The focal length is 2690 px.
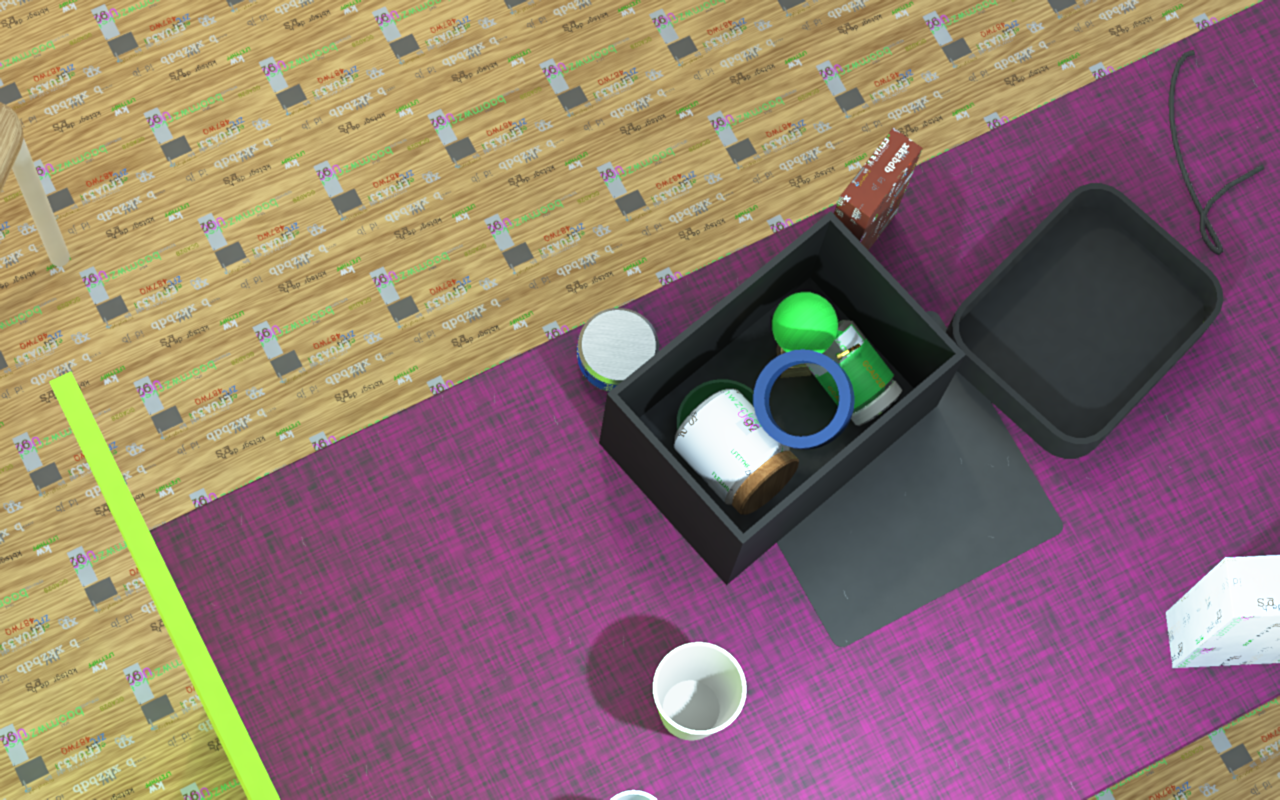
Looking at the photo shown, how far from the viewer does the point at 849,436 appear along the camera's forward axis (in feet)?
9.245

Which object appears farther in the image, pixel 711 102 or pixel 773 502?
pixel 711 102

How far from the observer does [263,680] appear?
8.875 feet

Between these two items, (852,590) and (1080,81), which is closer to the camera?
(852,590)

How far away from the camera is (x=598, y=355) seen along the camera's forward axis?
2.795 meters

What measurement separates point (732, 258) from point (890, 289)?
23.3 centimetres

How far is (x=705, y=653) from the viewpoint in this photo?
265.4cm

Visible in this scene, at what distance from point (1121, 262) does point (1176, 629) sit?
41.2cm

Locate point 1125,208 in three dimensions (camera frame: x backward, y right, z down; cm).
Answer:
(-287.2, 51.9, -20.5)

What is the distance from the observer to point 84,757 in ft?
11.734

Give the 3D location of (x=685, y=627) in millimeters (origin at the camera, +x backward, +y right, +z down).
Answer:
(-2749, 47, 233)

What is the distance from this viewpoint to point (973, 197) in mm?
2914

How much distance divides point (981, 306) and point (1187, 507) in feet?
0.994

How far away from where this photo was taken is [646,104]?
12.842ft

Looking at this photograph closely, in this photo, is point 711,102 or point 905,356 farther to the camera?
point 711,102

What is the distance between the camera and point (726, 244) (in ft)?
12.650

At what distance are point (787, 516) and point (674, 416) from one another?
0.657ft
